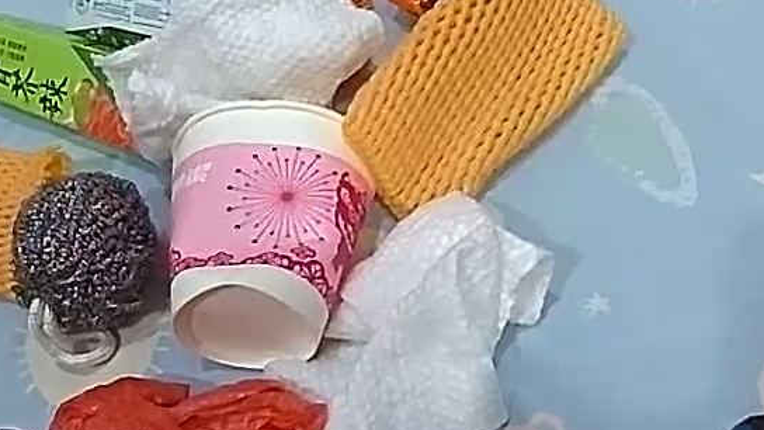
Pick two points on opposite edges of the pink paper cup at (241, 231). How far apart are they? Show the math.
True size ≈ 6.6 cm
Edge pixels: (169, 226), (359, 241)
Apparent size = √((359 - 169)² + (241 - 226)²) = 191 px
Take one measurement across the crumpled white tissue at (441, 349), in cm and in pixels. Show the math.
True size ≈ 6.0 cm
Edge pixels: (343, 293), (499, 383)
Apparent size = √((499 - 343)² + (383 - 293)²) = 180 px
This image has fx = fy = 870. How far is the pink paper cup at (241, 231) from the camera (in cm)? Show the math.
Depth = focal length · true size / apparent size = 870 · 6.6 / 191 = 30.1 cm
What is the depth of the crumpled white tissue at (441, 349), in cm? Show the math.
Depth = focal length · true size / apparent size = 870 · 6.0 / 180 = 29.0 cm
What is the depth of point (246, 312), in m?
0.281
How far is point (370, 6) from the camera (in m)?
0.415
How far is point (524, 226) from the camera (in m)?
0.327
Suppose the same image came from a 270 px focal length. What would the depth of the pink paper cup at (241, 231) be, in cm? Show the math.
Depth = focal length · true size / apparent size = 270 · 6.6 / 191 = 9.3 cm
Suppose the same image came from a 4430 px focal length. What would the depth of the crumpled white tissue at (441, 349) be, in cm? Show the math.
Depth = focal length · true size / apparent size = 4430 · 6.0 / 180 = 147.7 cm
